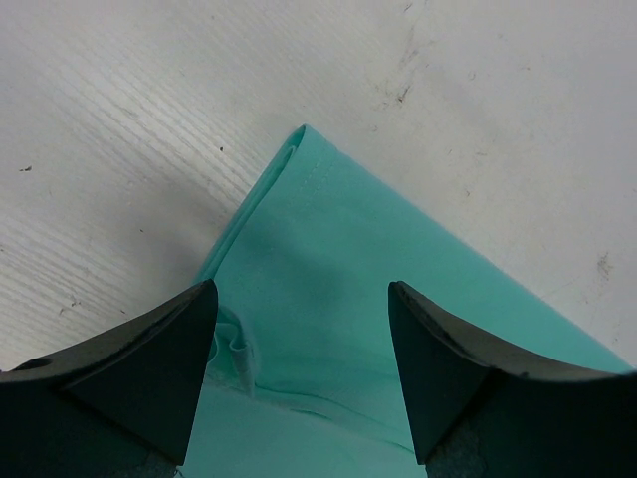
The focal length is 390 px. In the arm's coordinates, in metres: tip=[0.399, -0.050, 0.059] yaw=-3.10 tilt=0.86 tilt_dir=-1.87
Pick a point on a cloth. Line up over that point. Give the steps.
Cloth: pixel (304, 263)
Going straight down, the gripper lands at: (277, 273)
Error right in the image ≈ 0.013 m
Error up in the image ≈ 0.003 m
Image right, in the arm's axes = (cos(yaw), sin(yaw)) = (cos(-3.10), sin(-3.10)) = (-0.999, -0.042)
Image up, in the arm's axes = (-sin(yaw), cos(yaw)) = (0.042, -0.999)
Move = error right * image right + error up * image up = 0.013 * (-0.999, -0.042) + 0.003 * (0.042, -0.999) = (-0.013, -0.004) m
Target = tip + move = (0.399, -0.050) + (-0.013, -0.004) = (0.386, -0.054) m
Distance to move = sqrt((-0.013)^2 + (-0.004)^2) = 0.014 m
Lined up before moving (within 0.02 m)? 0.014 < 0.02, so yes
